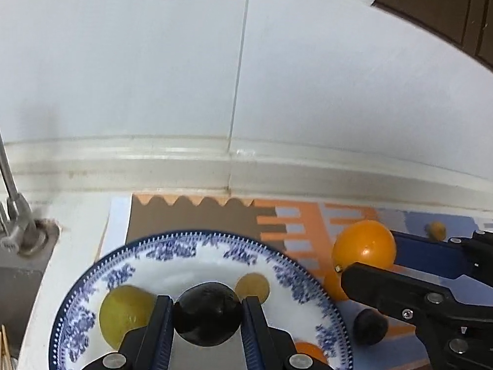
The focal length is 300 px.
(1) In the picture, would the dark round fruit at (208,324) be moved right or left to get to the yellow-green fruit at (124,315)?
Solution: Left.
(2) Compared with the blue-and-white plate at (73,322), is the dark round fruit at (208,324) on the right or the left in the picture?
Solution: Right.
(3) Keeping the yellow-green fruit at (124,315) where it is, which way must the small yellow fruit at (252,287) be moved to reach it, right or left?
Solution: Left.
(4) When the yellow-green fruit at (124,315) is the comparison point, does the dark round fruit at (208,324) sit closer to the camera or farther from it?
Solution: Closer.
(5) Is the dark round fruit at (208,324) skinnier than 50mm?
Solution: Yes.
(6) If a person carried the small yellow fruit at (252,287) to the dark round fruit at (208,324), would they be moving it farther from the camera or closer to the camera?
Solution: Closer.
